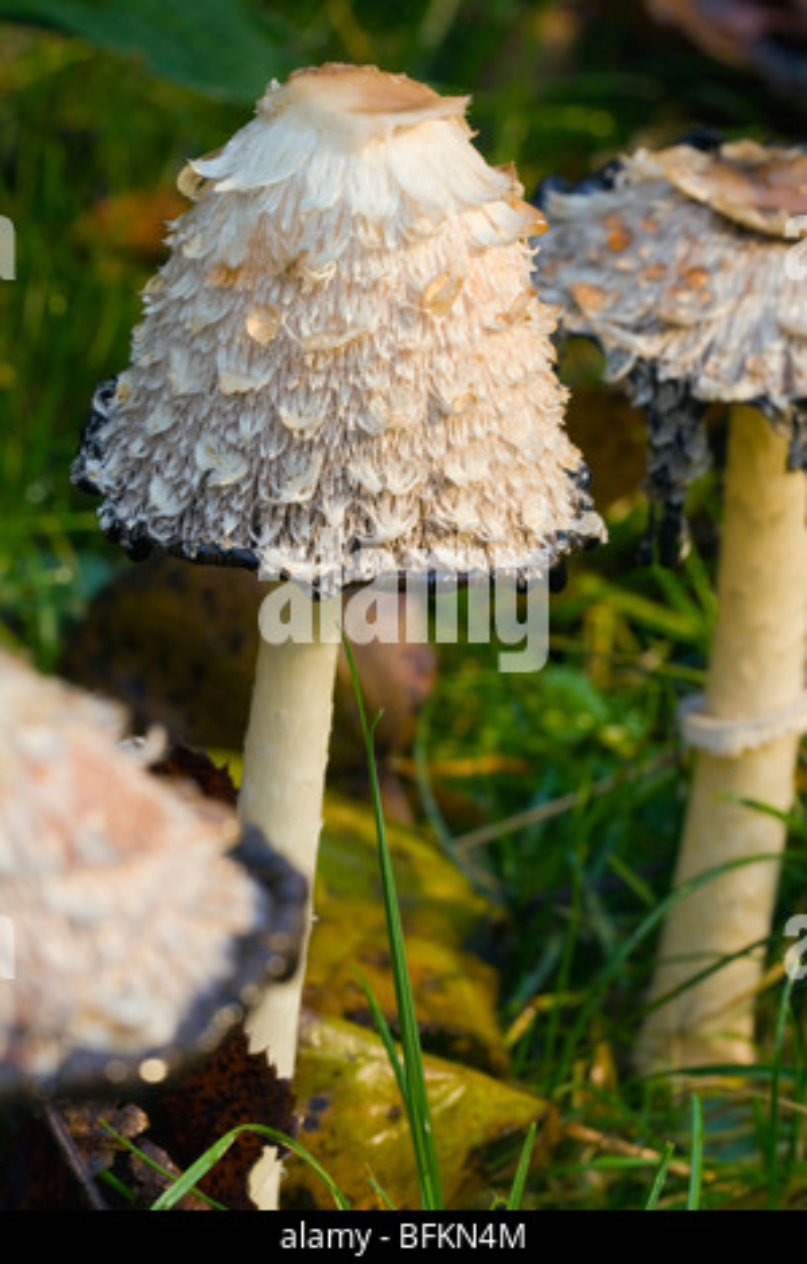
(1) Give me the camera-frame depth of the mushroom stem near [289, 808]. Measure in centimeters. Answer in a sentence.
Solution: The distance between the lens and the mushroom stem near [289, 808] is 29.2 centimetres.
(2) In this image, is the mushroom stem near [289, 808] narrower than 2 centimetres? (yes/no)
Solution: yes
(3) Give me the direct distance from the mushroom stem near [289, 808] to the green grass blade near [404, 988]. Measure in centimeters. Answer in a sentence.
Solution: Measured point to point, the mushroom stem near [289, 808] and the green grass blade near [404, 988] are 2.6 centimetres apart.
